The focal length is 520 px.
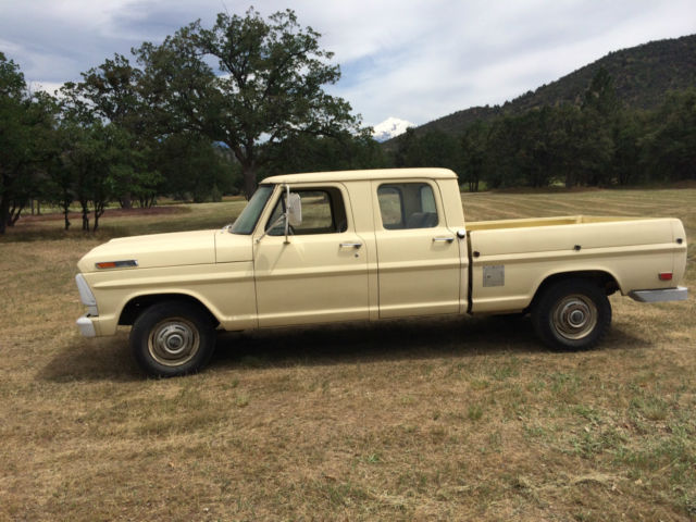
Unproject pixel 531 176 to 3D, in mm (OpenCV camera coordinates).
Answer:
(20924, -9624, 58938)

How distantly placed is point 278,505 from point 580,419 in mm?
2403

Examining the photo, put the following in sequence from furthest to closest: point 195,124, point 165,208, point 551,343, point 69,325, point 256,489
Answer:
point 165,208
point 195,124
point 69,325
point 551,343
point 256,489

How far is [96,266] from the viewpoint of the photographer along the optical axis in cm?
486

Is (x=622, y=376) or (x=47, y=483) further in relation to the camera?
(x=622, y=376)

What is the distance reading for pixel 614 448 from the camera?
11.7 ft

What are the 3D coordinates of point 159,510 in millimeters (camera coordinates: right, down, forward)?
(-1117, 1478, 3057)

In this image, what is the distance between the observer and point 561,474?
3273mm

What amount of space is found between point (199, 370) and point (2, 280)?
8749 millimetres

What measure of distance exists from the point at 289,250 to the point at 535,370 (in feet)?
8.80

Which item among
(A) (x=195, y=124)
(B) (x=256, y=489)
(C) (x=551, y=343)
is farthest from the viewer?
(A) (x=195, y=124)

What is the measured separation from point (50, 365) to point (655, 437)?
585cm

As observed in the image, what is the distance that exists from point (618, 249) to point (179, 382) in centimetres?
466

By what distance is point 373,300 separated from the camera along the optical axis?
5.27m

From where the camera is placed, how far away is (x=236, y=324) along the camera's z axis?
512 centimetres

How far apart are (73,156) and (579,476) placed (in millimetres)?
21330

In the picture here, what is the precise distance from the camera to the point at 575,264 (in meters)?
5.40

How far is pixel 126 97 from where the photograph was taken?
129 ft

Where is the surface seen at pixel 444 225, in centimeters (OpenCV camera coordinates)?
(100, -37, 536)

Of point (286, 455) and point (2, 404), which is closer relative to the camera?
point (286, 455)

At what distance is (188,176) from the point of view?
232 feet

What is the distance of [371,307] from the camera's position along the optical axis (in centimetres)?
527

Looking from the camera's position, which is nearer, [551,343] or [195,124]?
[551,343]
